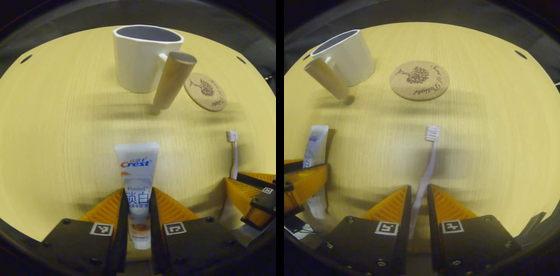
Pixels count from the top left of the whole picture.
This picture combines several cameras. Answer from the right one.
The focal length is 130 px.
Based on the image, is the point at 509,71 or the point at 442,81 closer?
the point at 442,81

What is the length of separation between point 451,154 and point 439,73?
12.3 centimetres

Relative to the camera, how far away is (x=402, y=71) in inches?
5.74

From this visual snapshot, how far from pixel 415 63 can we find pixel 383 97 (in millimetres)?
78

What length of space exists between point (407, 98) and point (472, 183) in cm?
13.7

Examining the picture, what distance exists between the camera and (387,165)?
0.127 m

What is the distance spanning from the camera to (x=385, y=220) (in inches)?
2.67

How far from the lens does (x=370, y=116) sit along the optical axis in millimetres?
137

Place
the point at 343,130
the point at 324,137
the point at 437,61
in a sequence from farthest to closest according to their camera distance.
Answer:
the point at 437,61 → the point at 343,130 → the point at 324,137

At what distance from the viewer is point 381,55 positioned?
0.164 metres

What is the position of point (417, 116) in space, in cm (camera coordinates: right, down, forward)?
(-0.5, -2.8, 13.9)

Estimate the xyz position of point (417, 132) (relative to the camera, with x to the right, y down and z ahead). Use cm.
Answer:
(-0.5, -0.7, 13.5)

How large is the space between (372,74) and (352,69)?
0.042 metres

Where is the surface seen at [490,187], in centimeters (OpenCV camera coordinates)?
(8.4, 6.9, 12.3)

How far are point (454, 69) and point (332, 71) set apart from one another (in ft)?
0.537

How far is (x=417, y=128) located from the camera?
0.136m

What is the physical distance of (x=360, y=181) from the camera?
0.398 feet

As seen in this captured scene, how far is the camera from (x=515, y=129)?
5.46 inches

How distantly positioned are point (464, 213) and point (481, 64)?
0.820ft

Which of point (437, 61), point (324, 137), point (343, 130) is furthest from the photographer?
point (437, 61)

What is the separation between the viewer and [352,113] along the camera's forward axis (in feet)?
0.451

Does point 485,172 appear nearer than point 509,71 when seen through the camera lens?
Yes
